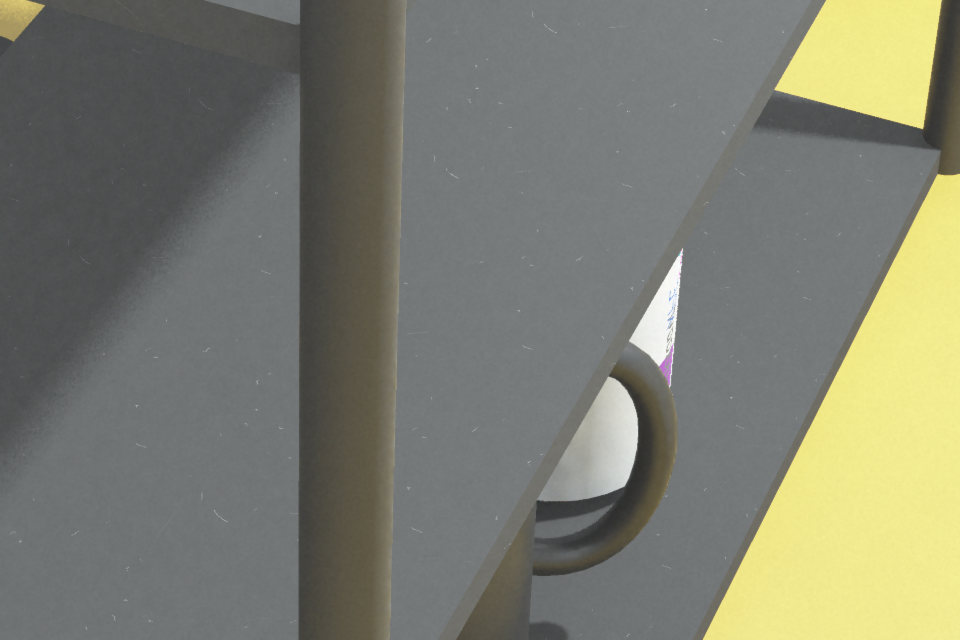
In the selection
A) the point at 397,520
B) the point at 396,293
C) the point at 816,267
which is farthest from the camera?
the point at 816,267

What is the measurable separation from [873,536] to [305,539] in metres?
0.397

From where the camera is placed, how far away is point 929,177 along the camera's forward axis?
109.5cm

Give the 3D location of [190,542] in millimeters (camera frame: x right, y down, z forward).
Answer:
(-57, 44, 712)

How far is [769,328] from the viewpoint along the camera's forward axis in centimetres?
103.5

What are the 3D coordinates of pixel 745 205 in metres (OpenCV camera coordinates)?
(0.079, -0.034, 1.078)

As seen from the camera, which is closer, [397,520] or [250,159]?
[397,520]

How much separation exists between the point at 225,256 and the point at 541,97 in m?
0.092

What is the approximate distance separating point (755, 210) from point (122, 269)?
0.341 meters

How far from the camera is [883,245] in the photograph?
1.065 metres

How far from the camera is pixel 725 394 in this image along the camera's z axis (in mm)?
1012

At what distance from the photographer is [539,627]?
0.940m

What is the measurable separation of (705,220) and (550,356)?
1.048 ft

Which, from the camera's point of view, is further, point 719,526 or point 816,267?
point 816,267

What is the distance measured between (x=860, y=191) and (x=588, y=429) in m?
0.172

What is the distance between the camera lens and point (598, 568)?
957 mm

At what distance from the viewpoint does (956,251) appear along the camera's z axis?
1079 millimetres

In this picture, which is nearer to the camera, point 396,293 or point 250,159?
point 396,293

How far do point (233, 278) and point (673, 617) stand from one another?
0.712 ft

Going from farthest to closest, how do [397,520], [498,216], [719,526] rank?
1. [719,526]
2. [498,216]
3. [397,520]

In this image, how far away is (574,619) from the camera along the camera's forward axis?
94.2 centimetres

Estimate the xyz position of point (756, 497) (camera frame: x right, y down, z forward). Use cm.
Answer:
(7.5, 4.8, 98.0)

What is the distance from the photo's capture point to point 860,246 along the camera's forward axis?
1.065 m
